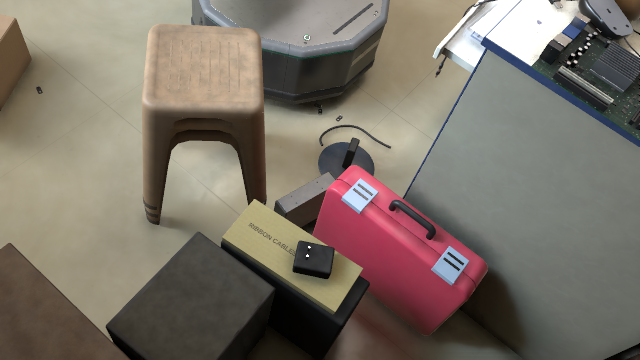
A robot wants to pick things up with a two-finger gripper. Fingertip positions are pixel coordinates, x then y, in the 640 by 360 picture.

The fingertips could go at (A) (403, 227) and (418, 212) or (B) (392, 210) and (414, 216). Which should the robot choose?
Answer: A

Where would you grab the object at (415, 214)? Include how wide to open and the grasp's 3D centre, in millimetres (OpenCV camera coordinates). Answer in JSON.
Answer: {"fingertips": [[413, 236], [416, 208]], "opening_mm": 68, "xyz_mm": [203, 91, 1206]}

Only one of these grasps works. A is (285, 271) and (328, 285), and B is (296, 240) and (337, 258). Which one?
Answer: B

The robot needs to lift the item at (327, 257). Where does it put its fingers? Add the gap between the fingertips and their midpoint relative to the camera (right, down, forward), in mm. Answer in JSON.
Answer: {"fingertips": [[309, 278], [316, 242]], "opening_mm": 80, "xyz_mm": [-13, 158, 1118]}

